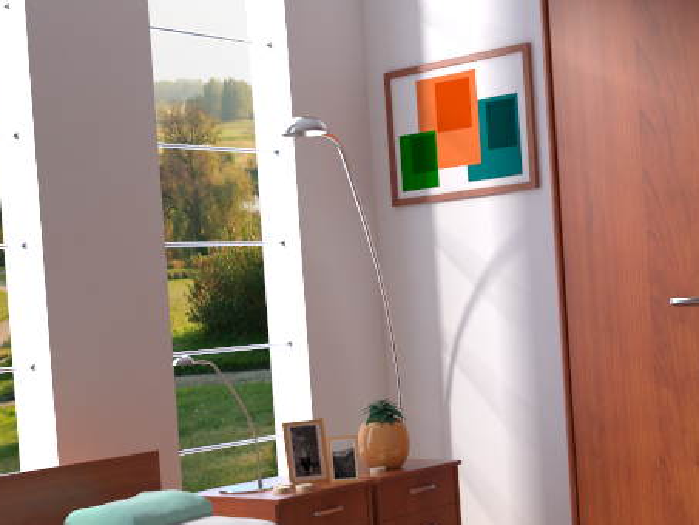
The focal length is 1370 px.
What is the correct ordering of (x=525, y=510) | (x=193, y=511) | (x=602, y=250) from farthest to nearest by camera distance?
(x=525, y=510), (x=602, y=250), (x=193, y=511)

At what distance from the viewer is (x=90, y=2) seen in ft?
14.3

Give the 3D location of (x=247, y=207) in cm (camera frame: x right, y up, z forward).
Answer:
(-52, 28, 700)

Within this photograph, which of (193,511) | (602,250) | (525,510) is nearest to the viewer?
(193,511)

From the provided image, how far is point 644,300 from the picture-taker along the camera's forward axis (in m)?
4.19

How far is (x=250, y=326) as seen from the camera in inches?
274

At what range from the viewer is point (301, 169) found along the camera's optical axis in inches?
200

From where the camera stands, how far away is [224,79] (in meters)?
6.98

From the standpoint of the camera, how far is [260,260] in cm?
701

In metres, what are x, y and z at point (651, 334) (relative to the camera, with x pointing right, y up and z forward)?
(0.91, -0.22, 4.17)

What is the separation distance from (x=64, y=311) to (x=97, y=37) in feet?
2.90

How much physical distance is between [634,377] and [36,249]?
1.87 meters

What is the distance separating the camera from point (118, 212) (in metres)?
4.36

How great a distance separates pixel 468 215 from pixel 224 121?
219 centimetres

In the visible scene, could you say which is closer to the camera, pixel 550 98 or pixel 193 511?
pixel 193 511

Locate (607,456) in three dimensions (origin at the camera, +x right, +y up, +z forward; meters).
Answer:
(0.80, -0.60, 4.27)

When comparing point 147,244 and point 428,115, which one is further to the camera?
point 428,115

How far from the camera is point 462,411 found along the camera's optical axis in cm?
517

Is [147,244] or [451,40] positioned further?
[451,40]

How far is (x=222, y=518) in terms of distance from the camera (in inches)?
145

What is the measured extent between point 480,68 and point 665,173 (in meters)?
1.14

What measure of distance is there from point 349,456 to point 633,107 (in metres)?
1.35

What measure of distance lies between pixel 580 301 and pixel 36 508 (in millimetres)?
1790
